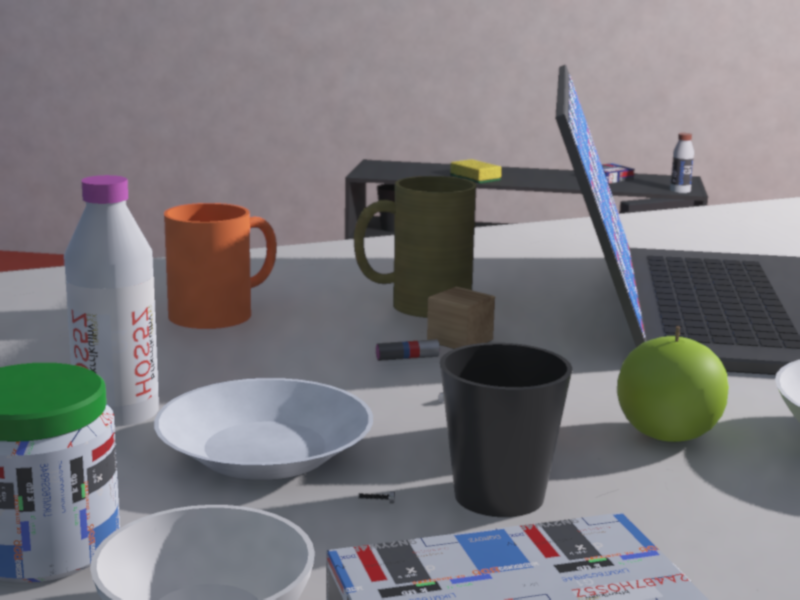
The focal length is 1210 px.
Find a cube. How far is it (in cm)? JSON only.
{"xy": [461, 317], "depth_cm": 98.5}
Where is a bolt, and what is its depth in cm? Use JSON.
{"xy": [378, 496], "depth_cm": 73.3}
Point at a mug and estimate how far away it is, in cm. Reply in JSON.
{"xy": [212, 264], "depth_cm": 101.8}
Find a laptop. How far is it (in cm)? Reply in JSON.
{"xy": [687, 282], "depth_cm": 115.2}
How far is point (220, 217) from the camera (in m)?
1.075
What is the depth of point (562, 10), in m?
4.133
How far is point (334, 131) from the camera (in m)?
4.382
